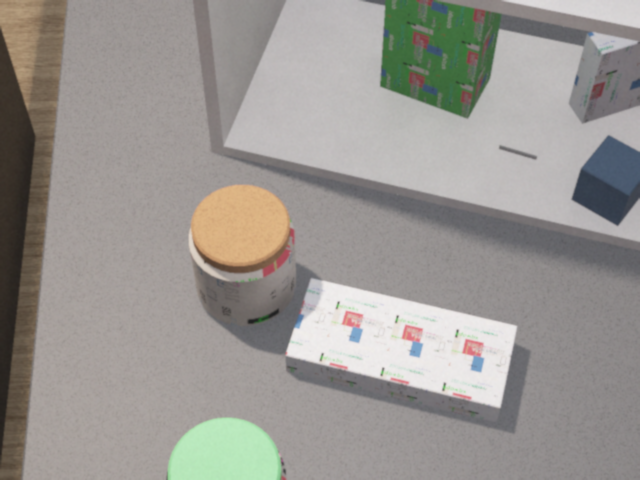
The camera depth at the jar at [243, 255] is 91.9 cm.
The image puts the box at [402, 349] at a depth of 94.9 cm.
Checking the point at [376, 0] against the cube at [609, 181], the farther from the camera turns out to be the point at [376, 0].
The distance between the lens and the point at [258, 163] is 109.2 cm.
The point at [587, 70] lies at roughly 105.8 cm from the camera.
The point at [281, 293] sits 97.0 cm from the camera.
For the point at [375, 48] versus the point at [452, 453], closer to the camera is the point at [452, 453].
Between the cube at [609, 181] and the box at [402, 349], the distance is 23.6 cm.
